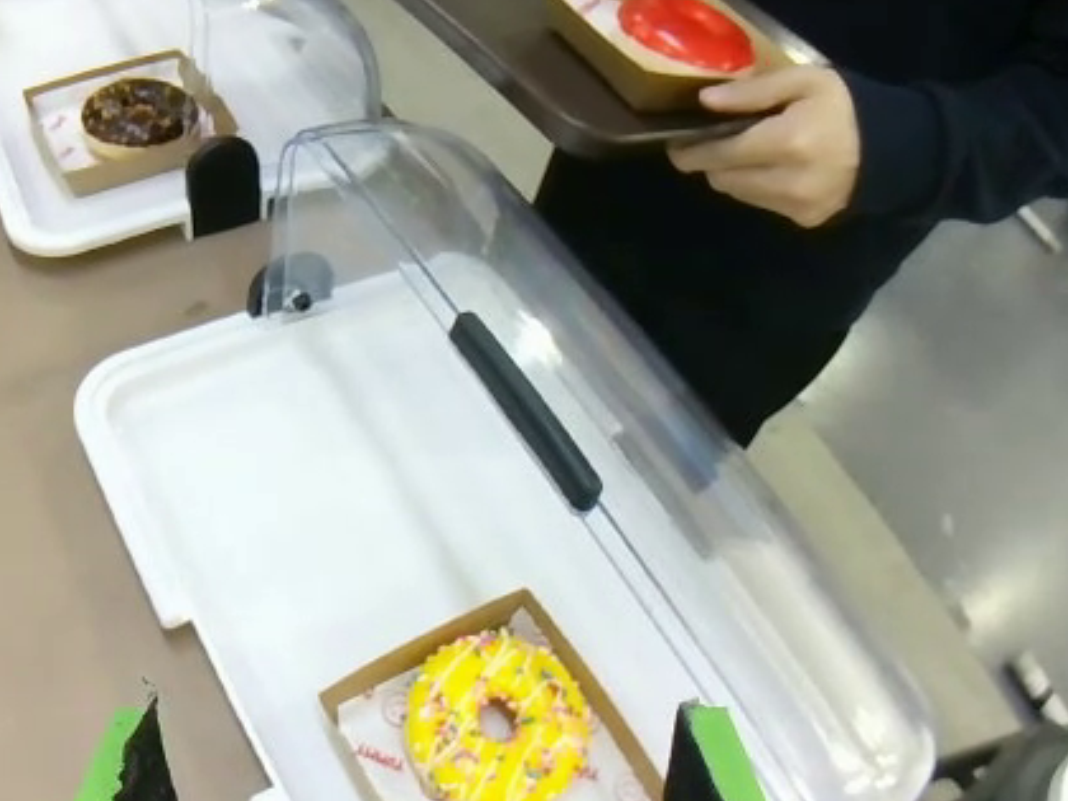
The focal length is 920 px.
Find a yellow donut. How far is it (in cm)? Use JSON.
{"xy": [476, 771], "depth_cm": 42.6}
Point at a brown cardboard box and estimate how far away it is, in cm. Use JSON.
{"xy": [644, 77], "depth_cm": 40.5}
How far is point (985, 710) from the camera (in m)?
1.506
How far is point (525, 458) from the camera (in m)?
0.565
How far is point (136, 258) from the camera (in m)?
0.625
